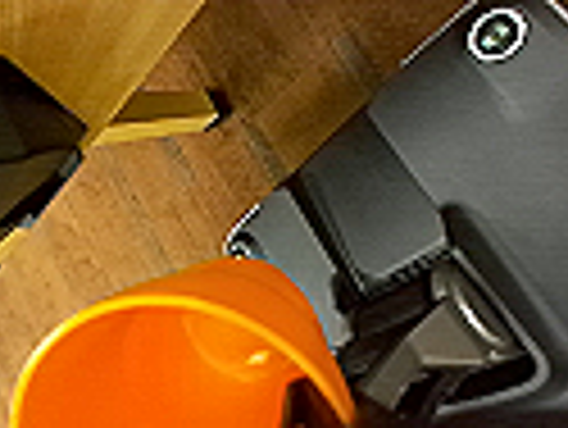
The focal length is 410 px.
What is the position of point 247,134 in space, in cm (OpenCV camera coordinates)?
(-9.5, -20.6, 106.0)

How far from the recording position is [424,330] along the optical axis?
43.0 centimetres

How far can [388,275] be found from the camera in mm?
647

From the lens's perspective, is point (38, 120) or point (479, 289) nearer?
point (38, 120)

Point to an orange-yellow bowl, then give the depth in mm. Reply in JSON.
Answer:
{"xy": [179, 348], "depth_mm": 167}

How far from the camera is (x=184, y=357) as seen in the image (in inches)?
6.58

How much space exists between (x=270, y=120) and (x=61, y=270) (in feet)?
5.072

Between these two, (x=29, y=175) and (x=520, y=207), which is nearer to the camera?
(x=29, y=175)

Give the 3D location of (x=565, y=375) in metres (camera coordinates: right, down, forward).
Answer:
(0.318, 0.184, 0.487)

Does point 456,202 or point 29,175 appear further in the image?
point 456,202

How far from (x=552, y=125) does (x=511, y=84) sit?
0.205 ft

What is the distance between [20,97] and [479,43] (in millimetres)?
467

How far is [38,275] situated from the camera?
2.193m

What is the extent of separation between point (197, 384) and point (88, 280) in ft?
6.231

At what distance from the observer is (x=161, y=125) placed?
0.887 m

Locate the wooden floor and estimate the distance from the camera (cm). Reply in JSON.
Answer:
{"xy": [161, 193], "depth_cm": 134.8}

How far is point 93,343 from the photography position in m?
0.135

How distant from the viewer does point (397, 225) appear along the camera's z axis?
62.6cm

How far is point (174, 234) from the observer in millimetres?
1366
